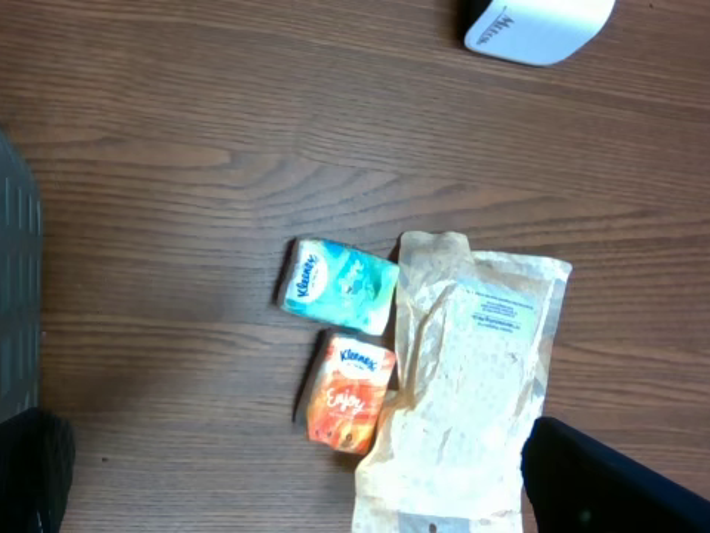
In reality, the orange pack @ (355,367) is 0.05 m wide.
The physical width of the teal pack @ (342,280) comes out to 0.07 m.
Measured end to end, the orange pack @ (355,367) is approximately 0.07 m.
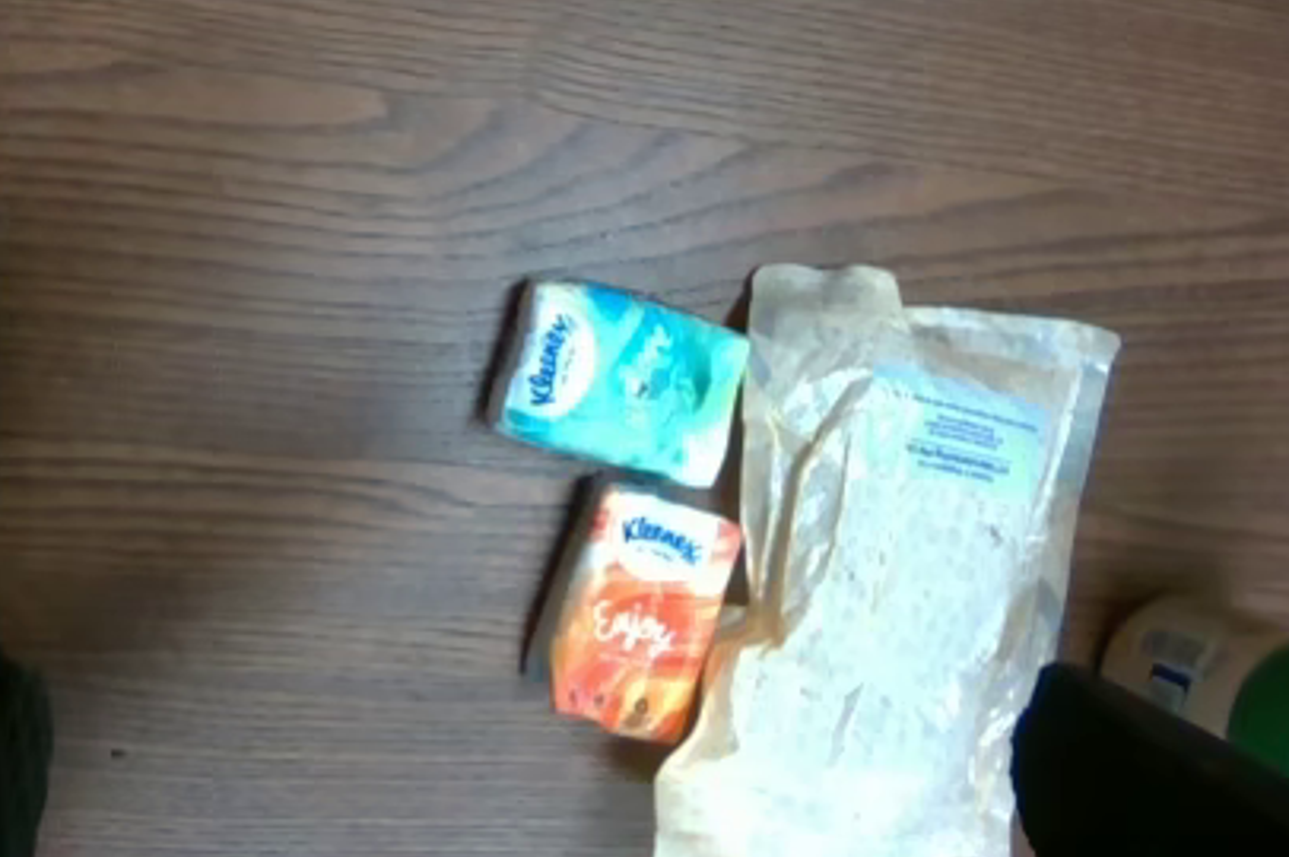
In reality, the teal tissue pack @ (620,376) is 0.05 m wide.
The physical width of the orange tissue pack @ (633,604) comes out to 0.05 m.
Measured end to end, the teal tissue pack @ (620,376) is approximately 0.08 m.
